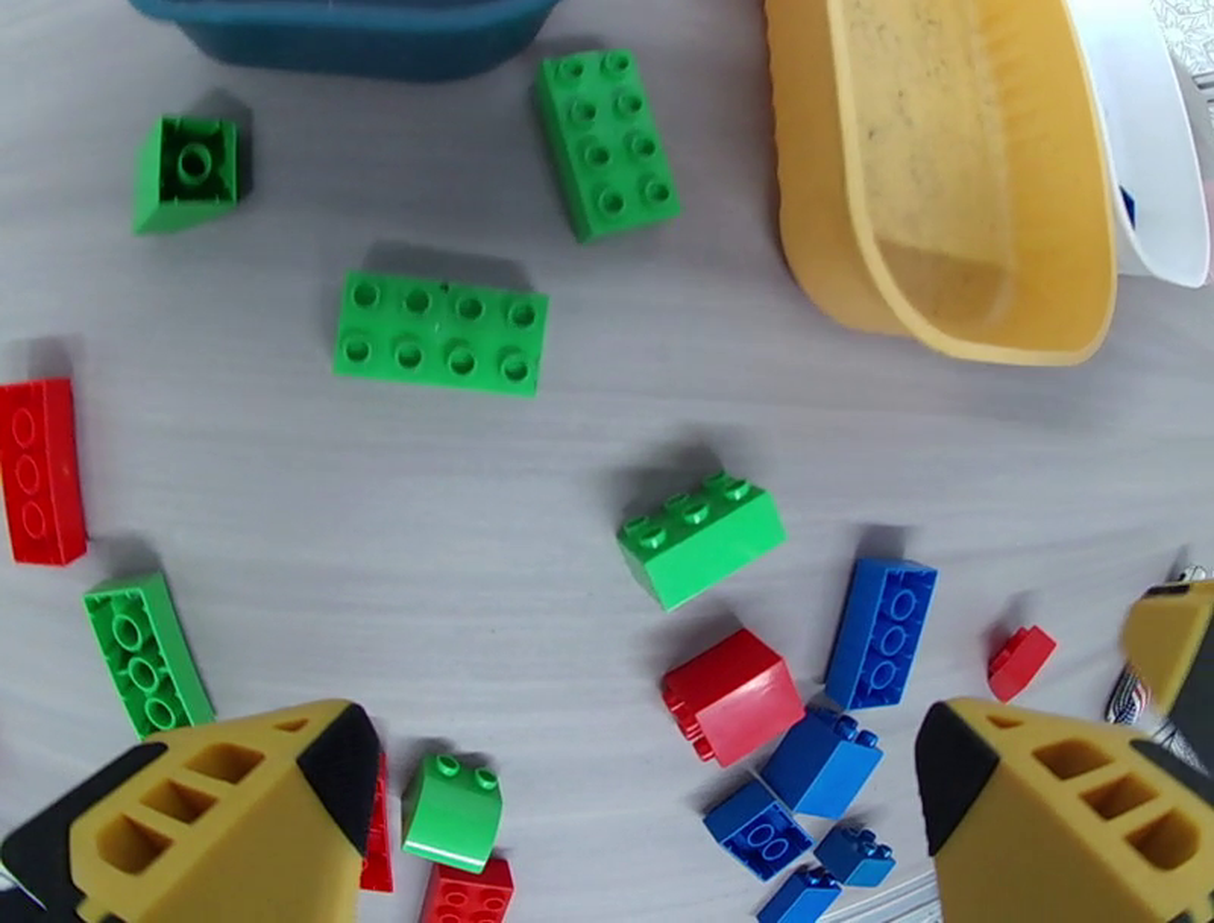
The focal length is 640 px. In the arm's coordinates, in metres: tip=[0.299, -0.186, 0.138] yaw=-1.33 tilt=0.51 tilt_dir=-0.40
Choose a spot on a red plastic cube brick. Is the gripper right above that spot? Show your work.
Red plastic cube brick: at (730, 700)
Where the gripper would land: (508, 563)
Gap right in the image ≈ 0.070 m
Gap up in the image ≈ -0.049 m
Image right, in the arm's axes = (cos(yaw), sin(yaw)) = (cos(-1.33), sin(-1.33)) = (0.238, -0.971)
Image up, in the arm's axes = (-sin(yaw), cos(yaw)) = (0.971, 0.238)
Move = gap right * image right + gap up * image up = 0.070 * (0.238, -0.971) + (-0.049) * (0.971, 0.238) = (-0.031, -0.080) m
Goal = tip + move = (0.299, -0.186) + (-0.031, -0.080) = (0.268, -0.266) m
Length of the move = sqrt((-0.031)^2 + (-0.080)^2) = 0.086 m
Lined up (within 0.02 m)? 0.086 >= 0.02, so no
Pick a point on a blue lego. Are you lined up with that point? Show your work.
Blue lego: at (891, 591)
Where the gripper would land: (508, 563)
Gap right in the image ≈ 0.150 m
Gap up in the image ≈ -0.021 m
Image right, in the arm's axes = (cos(yaw), sin(yaw)) = (cos(-1.33), sin(-1.33)) = (0.238, -0.971)
Image up, in the arm's axes = (-sin(yaw), cos(yaw)) = (0.971, 0.238)
Move = gap right * image right + gap up * image up = 0.150 * (0.238, -0.971) + (-0.021) * (0.971, 0.238) = (0.015, -0.151) m
Goal = tip + move = (0.299, -0.186) + (0.015, -0.151) = (0.314, -0.337) m
Length of the move = sqrt(0.015^2 + (-0.151)^2) = 0.152 m
Lined up (within 0.02 m)? 0.152 >= 0.02, so no
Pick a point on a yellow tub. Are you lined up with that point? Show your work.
Yellow tub: at (946, 210)
Where the gripper would land: (508, 563)
Gap right in the image ≈ 0.190 m
Gap up in the image ≈ 0.146 m
Image right, in the arm's axes = (cos(yaw), sin(yaw)) = (cos(-1.33), sin(-1.33)) = (0.238, -0.971)
Image up, in the arm's axes = (-sin(yaw), cos(yaw)) = (0.971, 0.238)
Move = gap right * image right + gap up * image up = 0.190 * (0.238, -0.971) + 0.146 * (0.971, 0.238) = (0.187, -0.150) m
Goal = tip + move = (0.299, -0.186) + (0.187, -0.150) = (0.486, -0.336) m
Length of the move = sqrt(0.187^2 + (-0.150)^2) = 0.240 m
Lined up (within 0.02 m)? 0.240 >= 0.02, so no
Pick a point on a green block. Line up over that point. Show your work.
Green block: at (616, 184)
Where the gripper would land: (508, 563)
Gap right in the image ≈ 0.029 m
Gap up in the image ≈ 0.124 m
Image right, in the arm's axes = (cos(yaw), sin(yaw)) = (cos(-1.33), sin(-1.33)) = (0.238, -0.971)
Image up, in the arm's axes = (-sin(yaw), cos(yaw)) = (0.971, 0.238)
Move = gap right * image right + gap up * image up = 0.029 * (0.238, -0.971) + 0.124 * (0.971, 0.238) = (0.127, 0.001) m
Goal = tip + move = (0.299, -0.186) + (0.127, 0.001) = (0.426, -0.185) m
Length of the move = sqrt(0.127^2 + 0.001^2) = 0.127 m
Lined up before moving (within 0.02 m)? 0.127 >= 0.02, so no
